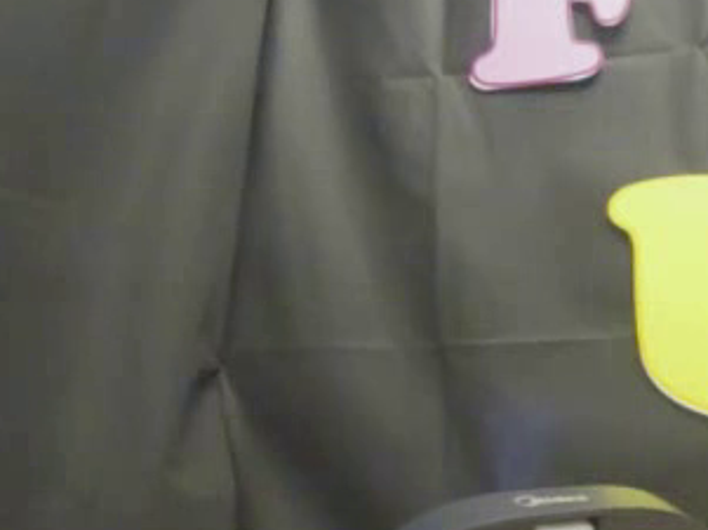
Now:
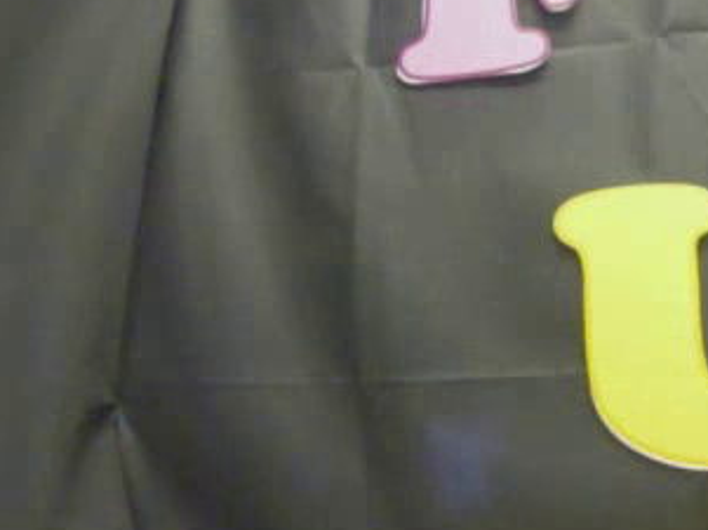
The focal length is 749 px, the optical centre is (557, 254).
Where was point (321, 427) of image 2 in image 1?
[405, 386]
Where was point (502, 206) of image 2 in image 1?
[562, 195]
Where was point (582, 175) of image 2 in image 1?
[631, 168]
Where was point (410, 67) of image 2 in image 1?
[481, 75]
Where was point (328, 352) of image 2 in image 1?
[412, 321]
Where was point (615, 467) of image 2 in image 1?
[658, 417]
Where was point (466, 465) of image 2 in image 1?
[532, 416]
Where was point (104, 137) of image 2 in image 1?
[207, 136]
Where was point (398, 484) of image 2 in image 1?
[472, 434]
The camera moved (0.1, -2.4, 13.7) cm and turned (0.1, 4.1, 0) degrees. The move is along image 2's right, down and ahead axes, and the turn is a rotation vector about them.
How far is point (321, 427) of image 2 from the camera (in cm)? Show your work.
In image 1: (405, 386)
Lens distortion: too large to triangulate
Estimated depth ~ 79.9 cm
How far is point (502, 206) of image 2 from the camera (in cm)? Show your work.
In image 1: (562, 195)
Lens distortion: too large to triangulate
Estimated depth ~ 84.1 cm
